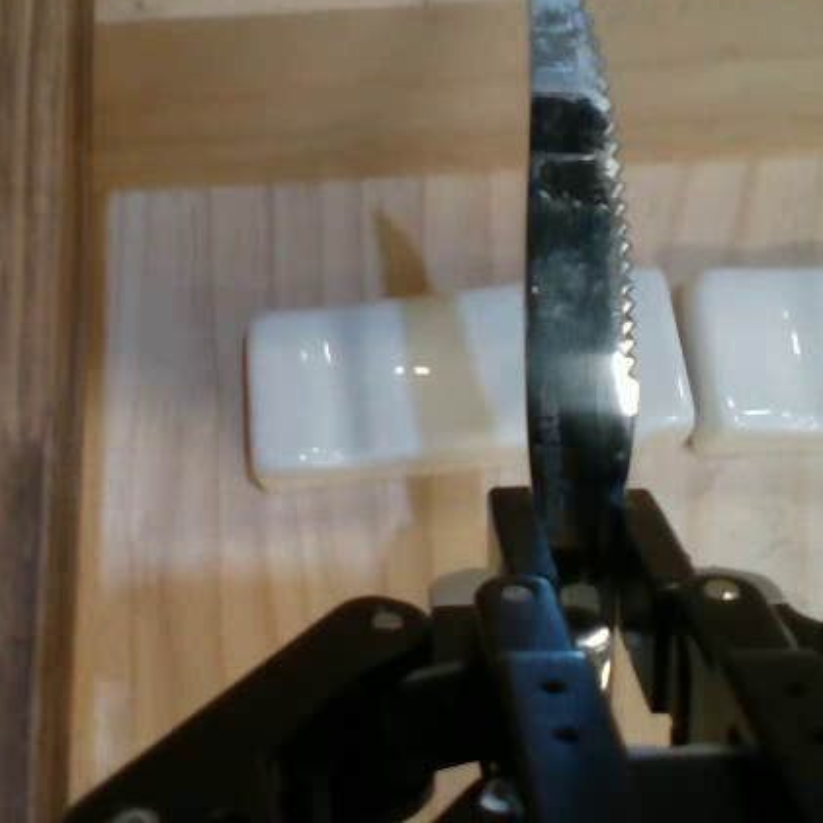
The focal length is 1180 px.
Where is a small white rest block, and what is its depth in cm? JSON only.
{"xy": [405, 388], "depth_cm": 28.2}
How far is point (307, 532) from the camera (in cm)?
29.6
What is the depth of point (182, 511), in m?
0.300
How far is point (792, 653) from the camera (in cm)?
11.6
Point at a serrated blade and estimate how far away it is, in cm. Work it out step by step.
Location: (579, 305)
Edges: (526, 248), (626, 248)
Size in pixels = 626 - 526 = 100 px
Real size ≈ 1.4 cm
Depth = focal length * real size / size in pixels = 1180 * 1.4 / 100 = 16.5 cm
